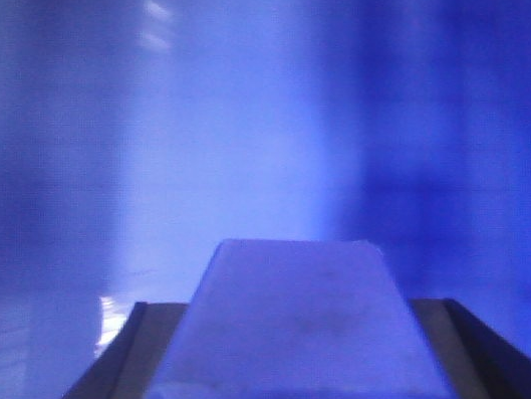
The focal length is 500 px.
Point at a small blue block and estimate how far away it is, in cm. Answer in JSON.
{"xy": [298, 356], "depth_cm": 7.1}
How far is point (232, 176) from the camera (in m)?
0.287
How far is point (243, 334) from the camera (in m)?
0.075
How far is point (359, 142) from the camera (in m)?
0.299
